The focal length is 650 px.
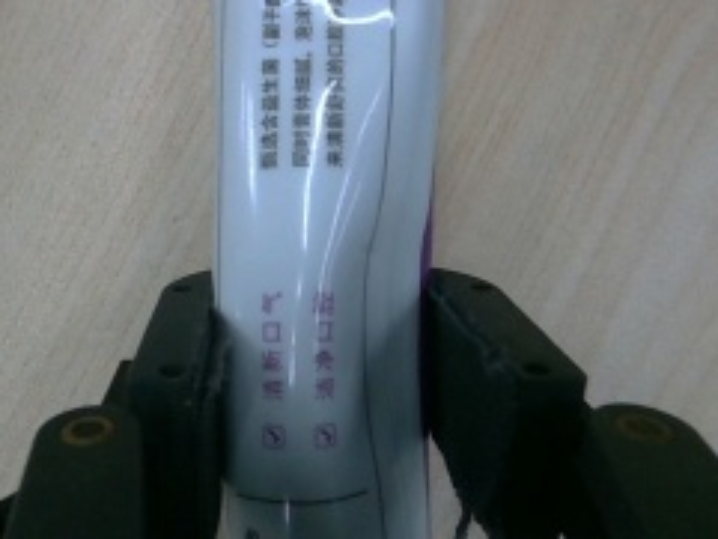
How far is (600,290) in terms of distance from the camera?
0.386ft

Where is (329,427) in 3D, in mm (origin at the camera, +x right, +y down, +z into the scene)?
(-4, 18, 72)

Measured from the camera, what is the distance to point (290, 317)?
0.072 meters

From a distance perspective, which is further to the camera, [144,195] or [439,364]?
[144,195]

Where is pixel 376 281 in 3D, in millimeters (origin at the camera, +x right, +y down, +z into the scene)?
(2, 1, 76)

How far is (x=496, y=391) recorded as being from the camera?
0.071 meters

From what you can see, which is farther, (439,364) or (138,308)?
(138,308)

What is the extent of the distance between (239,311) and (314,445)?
17 millimetres

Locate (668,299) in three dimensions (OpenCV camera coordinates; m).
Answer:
(0.053, 0.005, 0.119)

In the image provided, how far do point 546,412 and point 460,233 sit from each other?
0.167 feet

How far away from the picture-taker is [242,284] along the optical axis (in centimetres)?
7.4

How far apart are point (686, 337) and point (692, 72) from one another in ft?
0.150

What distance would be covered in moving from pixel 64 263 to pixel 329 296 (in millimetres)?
56

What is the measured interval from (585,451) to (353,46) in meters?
0.050

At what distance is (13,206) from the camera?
0.337 feet

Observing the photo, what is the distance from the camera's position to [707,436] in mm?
121

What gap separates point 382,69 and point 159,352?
4.0 cm

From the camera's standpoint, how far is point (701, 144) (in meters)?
0.120

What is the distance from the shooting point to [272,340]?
0.237 feet

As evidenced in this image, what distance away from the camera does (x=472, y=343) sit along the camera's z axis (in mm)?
76
